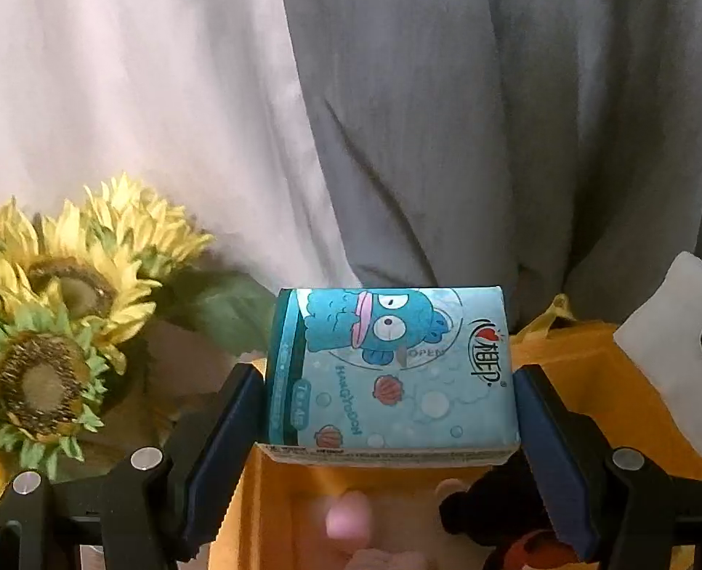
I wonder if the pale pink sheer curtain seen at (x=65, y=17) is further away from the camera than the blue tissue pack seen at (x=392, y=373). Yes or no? Yes.
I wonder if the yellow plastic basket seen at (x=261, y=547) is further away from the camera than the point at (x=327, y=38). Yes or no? No.
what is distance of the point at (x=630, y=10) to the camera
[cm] 24.6 cm.
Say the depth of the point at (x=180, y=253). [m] 0.253 m.
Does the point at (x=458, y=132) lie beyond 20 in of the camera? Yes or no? No.
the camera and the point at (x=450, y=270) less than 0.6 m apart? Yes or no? Yes.
